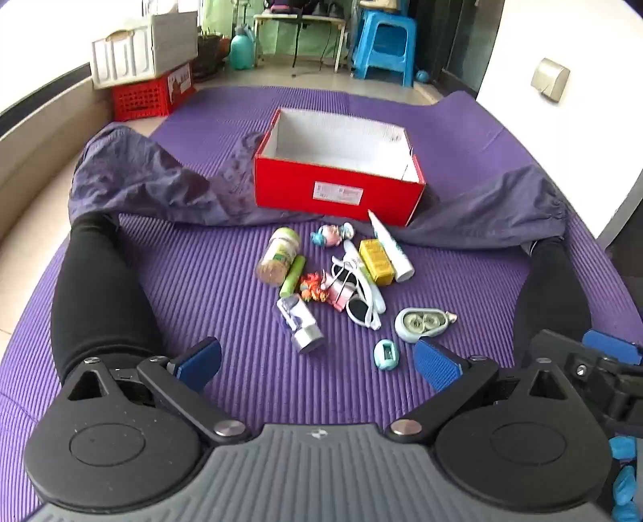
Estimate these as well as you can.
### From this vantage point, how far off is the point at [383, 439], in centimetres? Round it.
approximately 6 cm

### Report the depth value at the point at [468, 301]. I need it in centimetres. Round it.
approximately 45 cm

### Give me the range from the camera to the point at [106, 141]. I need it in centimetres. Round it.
approximately 41 cm

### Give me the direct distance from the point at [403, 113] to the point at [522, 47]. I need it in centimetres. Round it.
approximately 55 cm

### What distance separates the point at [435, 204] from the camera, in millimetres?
approximately 562 mm

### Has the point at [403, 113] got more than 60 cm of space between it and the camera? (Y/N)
Y

